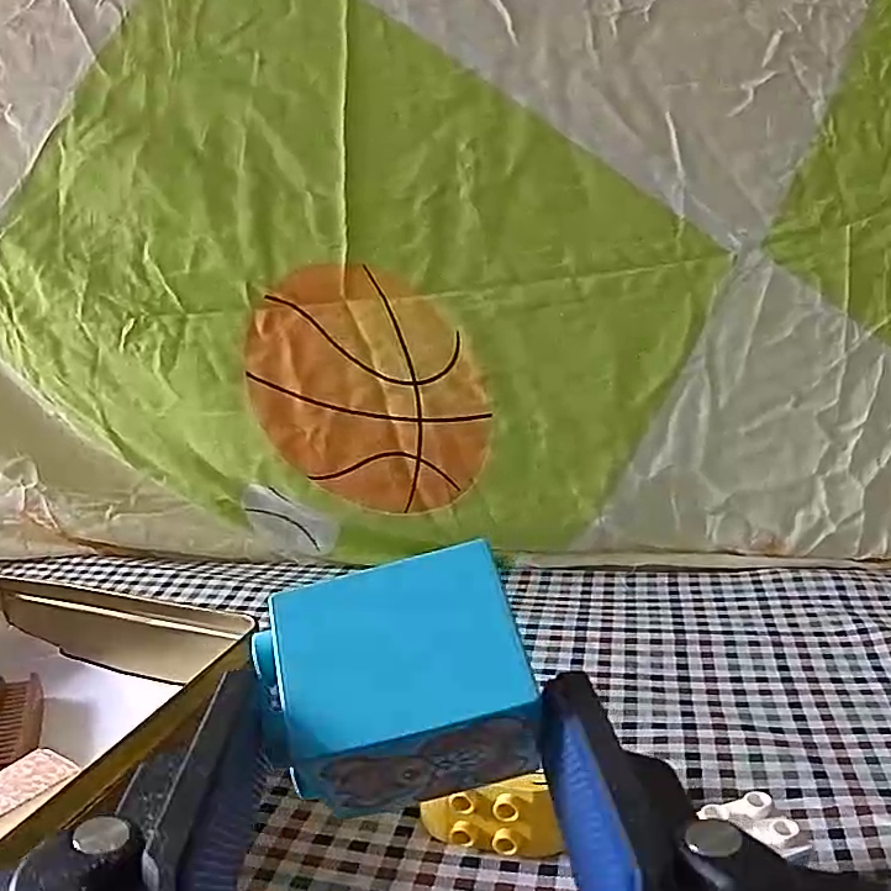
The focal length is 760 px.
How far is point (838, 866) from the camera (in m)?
0.212
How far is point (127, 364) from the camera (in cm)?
49.0
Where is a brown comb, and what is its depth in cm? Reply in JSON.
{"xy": [11, 722], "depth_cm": 30.1}
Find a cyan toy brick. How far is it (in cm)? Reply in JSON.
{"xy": [402, 667], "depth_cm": 11.2}
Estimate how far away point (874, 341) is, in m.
0.411
